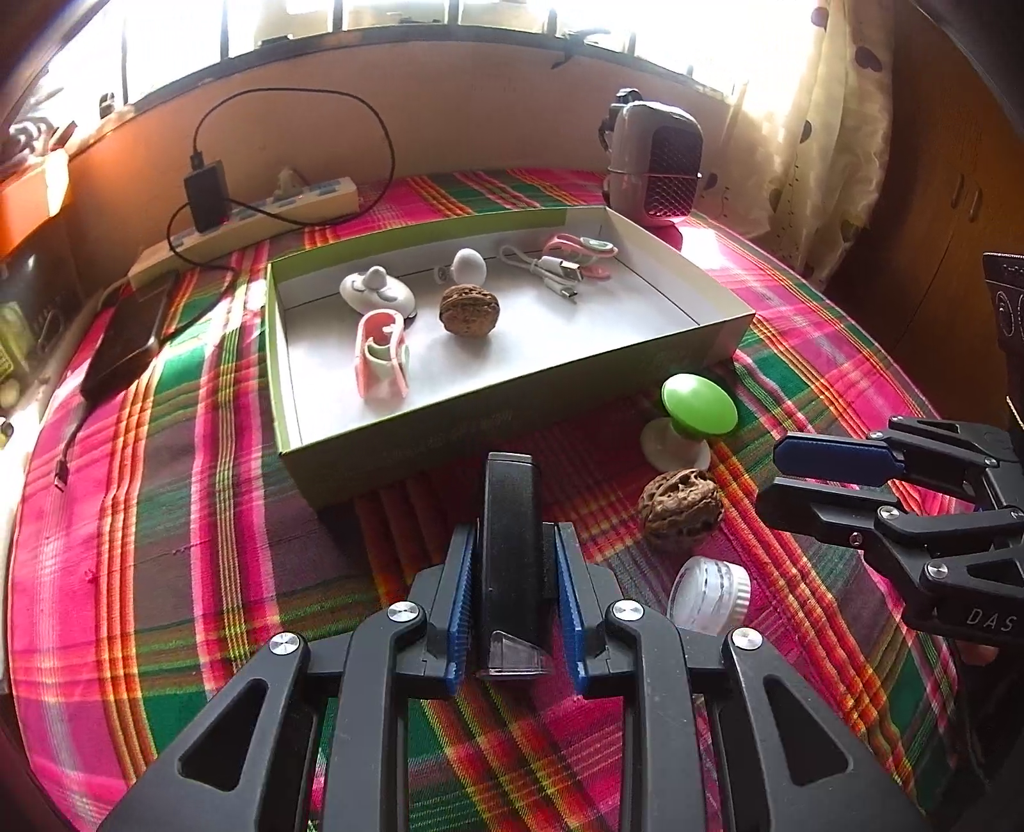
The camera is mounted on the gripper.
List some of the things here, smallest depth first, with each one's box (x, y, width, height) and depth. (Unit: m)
clear plastic bottle cap: [667, 556, 84, 80], 0.099 m
brown walnut: [637, 469, 87, 76], 0.116 m
green knob: [662, 374, 76, 64], 0.138 m
pink plastic clip: [355, 309, 54, 90], 0.166 m
brown walnut: [439, 284, 61, 53], 0.179 m
green cardboard box: [264, 207, 489, 301], 0.193 m
white plastic hook: [434, 248, 53, 38], 0.207 m
white USB cable: [499, 244, 83, 55], 0.230 m
pink plastic clip: [543, 234, 75, 46], 0.237 m
white power strip: [128, 177, 230, 111], 0.269 m

